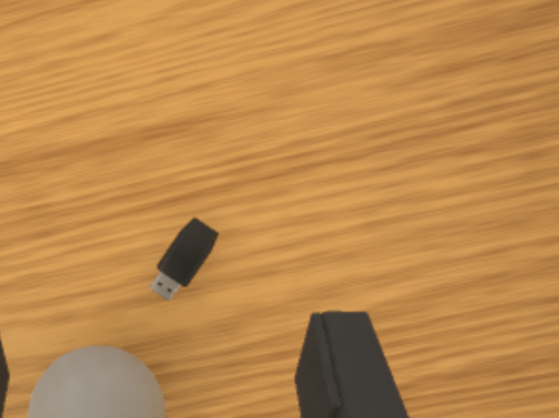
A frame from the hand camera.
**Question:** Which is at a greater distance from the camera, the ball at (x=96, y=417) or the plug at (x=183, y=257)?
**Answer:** The plug sits farther back.

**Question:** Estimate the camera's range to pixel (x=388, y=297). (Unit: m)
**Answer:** About 0.230 m from the camera.

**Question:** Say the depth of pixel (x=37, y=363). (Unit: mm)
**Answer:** Somewhere near 222 mm.

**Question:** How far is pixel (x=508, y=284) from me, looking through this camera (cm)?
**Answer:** Somewhere near 23.3 cm.

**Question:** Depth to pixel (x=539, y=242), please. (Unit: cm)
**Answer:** 23.2 cm from the camera.

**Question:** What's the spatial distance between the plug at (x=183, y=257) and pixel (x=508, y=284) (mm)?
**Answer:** Roughly 104 mm in a straight line.

